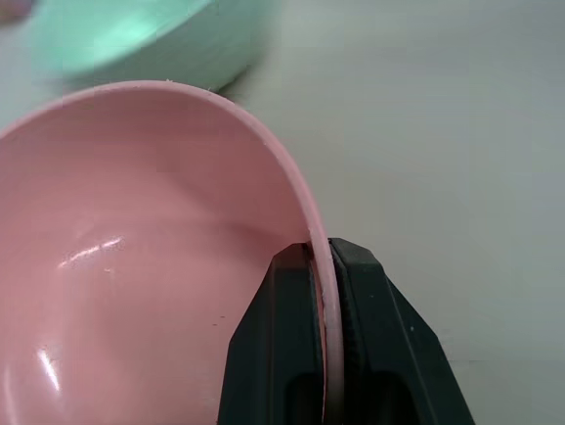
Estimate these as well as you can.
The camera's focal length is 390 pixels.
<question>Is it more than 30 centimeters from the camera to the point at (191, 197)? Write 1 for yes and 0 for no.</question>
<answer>0</answer>
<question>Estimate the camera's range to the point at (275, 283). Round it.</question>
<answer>approx. 7 centimeters</answer>
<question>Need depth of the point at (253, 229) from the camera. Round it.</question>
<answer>approx. 12 centimeters</answer>
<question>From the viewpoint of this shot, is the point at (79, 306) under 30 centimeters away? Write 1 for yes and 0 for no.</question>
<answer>1</answer>
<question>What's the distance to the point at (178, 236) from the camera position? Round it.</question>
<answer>approx. 14 centimeters</answer>
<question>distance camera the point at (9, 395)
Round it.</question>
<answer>approx. 13 centimeters</answer>
